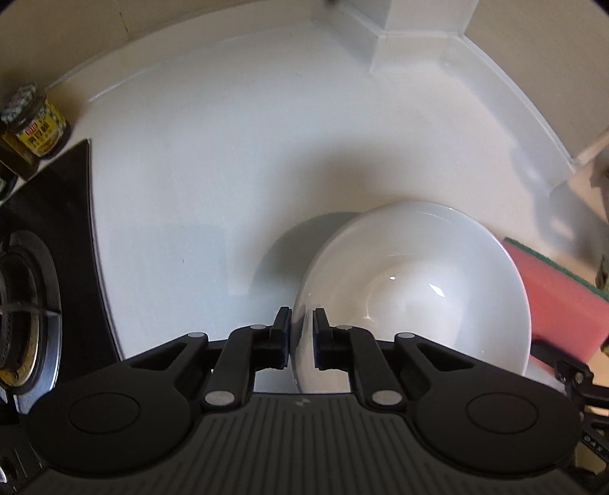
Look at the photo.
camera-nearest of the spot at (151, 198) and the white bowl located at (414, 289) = the white bowl located at (414, 289)
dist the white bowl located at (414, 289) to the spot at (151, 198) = 0.234 m
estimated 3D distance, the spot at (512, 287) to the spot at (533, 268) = 0.040 m
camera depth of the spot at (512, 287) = 0.140 m
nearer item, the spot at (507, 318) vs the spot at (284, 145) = the spot at (507, 318)
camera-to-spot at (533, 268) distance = 0.155 m
